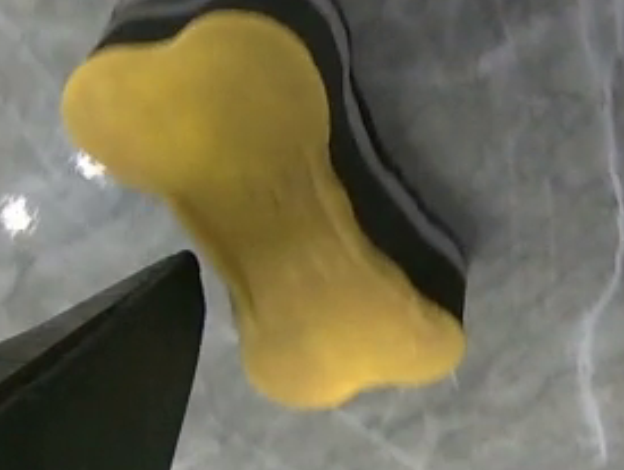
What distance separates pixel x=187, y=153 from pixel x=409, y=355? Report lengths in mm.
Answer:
49 mm.
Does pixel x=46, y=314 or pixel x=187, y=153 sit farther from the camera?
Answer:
Pixel x=46, y=314.
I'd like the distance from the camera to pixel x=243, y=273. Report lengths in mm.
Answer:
139 mm.
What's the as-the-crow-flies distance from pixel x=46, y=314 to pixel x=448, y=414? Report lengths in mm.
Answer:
81 mm.
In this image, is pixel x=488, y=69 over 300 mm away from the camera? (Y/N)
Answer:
N.
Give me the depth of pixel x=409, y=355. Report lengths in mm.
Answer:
145 mm.
